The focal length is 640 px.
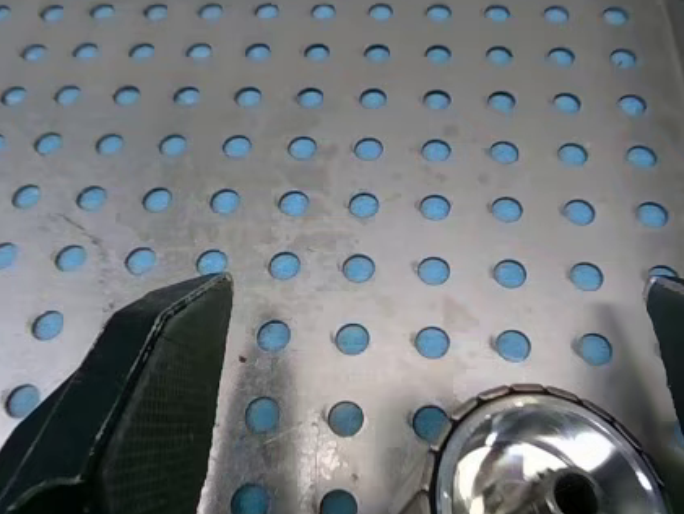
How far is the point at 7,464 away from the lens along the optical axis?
0.203 feet

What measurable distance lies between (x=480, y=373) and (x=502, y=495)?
0.105ft

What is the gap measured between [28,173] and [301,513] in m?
0.094

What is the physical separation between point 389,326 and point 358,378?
0.012 m

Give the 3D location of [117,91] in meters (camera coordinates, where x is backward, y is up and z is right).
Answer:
(-0.153, 0.039, -0.053)

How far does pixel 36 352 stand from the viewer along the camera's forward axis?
0.123 meters

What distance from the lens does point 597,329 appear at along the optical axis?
120mm

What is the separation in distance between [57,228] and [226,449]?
0.060 meters

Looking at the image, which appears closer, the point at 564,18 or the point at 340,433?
the point at 340,433

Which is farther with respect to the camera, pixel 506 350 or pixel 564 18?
pixel 564 18

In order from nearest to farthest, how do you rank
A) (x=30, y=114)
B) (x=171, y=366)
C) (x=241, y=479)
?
(x=171, y=366), (x=241, y=479), (x=30, y=114)

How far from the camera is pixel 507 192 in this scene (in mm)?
134

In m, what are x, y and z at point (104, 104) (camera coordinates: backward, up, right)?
(-0.151, 0.036, -0.055)

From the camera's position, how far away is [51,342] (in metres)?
0.124

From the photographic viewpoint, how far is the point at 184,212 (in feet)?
0.448

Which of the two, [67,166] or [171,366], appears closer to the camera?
[171,366]

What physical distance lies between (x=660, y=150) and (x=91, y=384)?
0.405 ft

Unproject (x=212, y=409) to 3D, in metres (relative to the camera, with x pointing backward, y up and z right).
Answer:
(-0.090, -0.021, -0.018)

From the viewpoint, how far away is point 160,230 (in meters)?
0.135

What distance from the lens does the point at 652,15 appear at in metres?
0.153

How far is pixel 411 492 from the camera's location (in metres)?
0.096

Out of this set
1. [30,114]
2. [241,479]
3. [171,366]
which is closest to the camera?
[171,366]

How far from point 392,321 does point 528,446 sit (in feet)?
0.128
